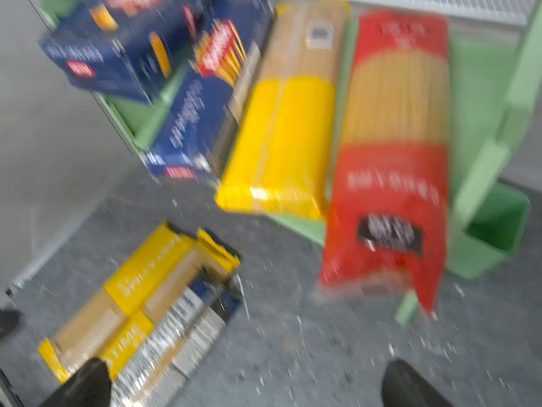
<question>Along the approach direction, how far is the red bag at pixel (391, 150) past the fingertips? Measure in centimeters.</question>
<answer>15.5cm more.</answer>
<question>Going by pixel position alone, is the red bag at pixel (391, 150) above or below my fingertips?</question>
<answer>In the photo, the red bag at pixel (391, 150) is above the fingertips.</answer>
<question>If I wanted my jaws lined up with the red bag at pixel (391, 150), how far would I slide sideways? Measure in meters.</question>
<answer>0.098m right, roughly.</answer>
